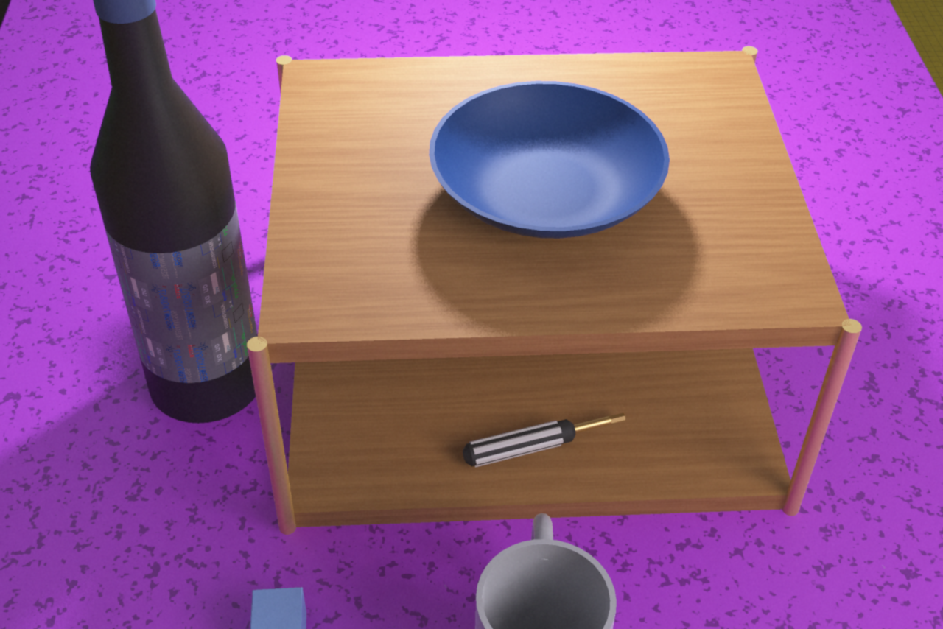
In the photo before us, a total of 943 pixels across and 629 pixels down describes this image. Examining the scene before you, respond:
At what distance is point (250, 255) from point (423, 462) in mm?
242

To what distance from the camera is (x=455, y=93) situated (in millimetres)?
777

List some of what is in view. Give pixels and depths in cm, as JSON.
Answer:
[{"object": "mug", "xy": [544, 586], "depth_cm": 65.7}, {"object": "bowl", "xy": [549, 158], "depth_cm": 72.6}]

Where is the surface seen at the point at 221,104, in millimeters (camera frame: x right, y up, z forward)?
(-211, 177, 1037)

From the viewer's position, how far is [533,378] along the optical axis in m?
0.81

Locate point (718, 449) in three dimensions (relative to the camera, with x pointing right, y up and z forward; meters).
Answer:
(0.154, -0.084, 0.768)

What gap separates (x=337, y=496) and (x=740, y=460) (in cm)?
24.8

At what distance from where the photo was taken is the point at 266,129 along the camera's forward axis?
39.92 inches

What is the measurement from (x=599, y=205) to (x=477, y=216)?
0.08 metres

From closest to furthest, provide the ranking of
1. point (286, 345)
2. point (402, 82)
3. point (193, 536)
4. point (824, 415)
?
point (286, 345) → point (824, 415) → point (193, 536) → point (402, 82)

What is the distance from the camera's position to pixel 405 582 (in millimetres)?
716

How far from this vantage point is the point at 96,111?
1.03 metres

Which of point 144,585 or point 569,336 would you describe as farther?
point 144,585

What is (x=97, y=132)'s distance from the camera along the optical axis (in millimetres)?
1009

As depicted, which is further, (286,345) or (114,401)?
(114,401)

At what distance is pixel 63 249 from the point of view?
911 millimetres

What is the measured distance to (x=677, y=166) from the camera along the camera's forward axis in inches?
28.68

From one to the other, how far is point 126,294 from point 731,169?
0.37m
